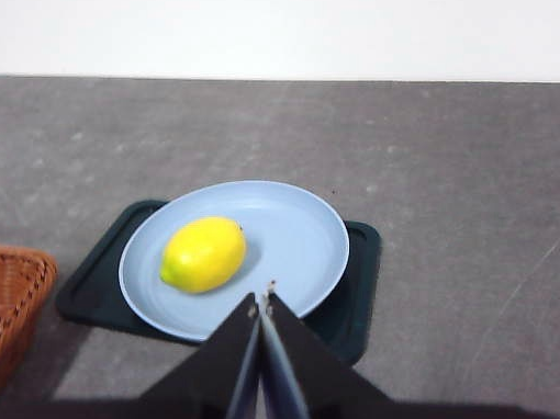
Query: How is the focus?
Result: The picture is slightly soft, but the main objects are easy to make out.
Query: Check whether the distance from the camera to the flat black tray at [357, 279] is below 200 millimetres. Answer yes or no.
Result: No.
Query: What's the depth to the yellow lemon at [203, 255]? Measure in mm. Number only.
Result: 390
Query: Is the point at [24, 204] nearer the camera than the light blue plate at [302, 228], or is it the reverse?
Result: light blue plate at [302, 228]
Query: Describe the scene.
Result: A yellow lemon sits on a light blue plate, which rests on a black tray on a grey surface. Part of an orange-brown woven basket is visible at the left edge, and dark gripper fingers reach in from the bottom.
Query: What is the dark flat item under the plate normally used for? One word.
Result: Carrying
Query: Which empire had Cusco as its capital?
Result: The Inca Empire
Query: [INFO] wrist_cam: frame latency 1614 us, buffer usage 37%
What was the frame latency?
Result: The frame latency was 1614 us.
